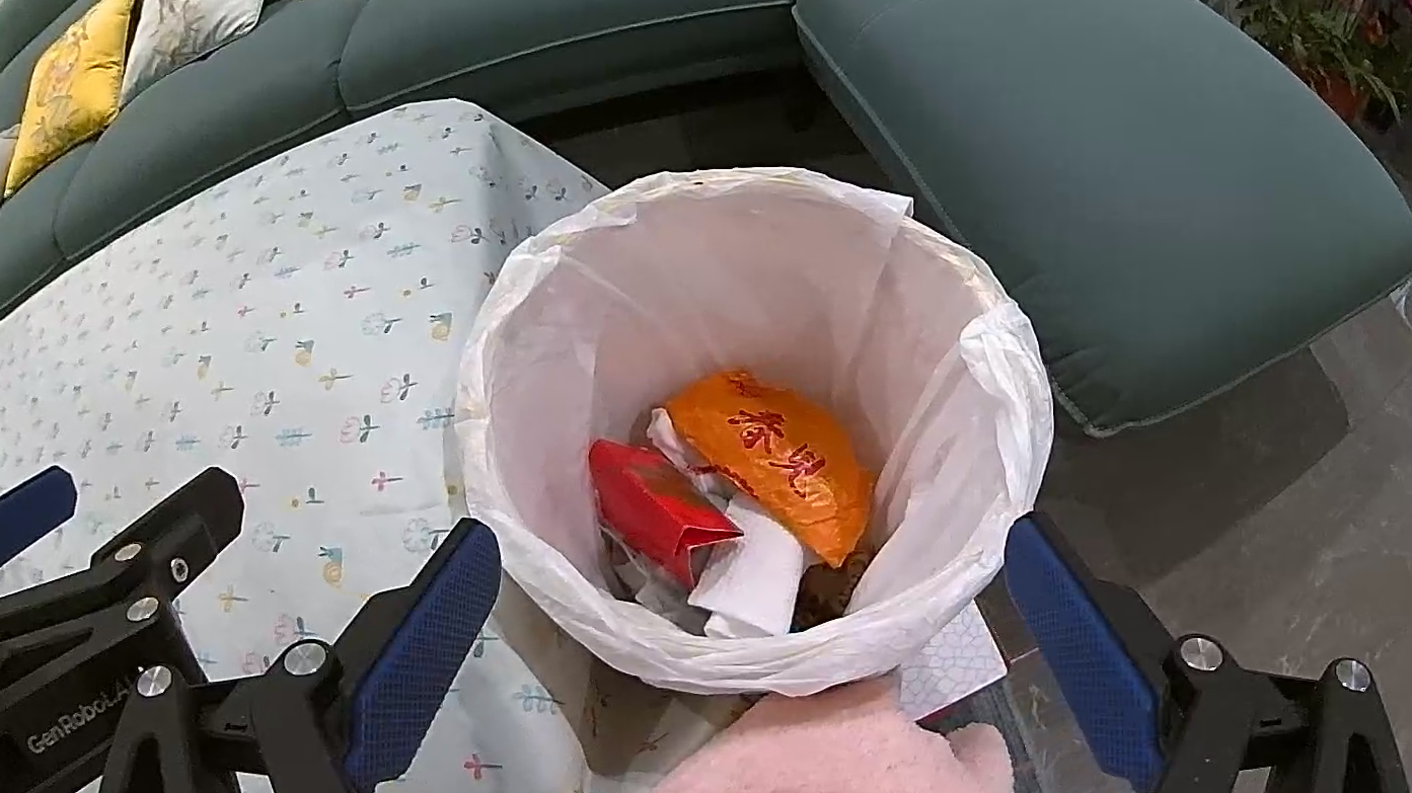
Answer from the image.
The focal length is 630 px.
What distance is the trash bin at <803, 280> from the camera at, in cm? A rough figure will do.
about 38 cm
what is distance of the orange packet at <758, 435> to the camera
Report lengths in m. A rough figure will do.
about 0.39 m
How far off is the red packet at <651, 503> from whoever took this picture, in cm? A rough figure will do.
about 34 cm
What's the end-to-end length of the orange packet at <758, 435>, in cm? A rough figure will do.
about 14 cm
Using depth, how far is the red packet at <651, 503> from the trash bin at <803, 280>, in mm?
about 158 mm
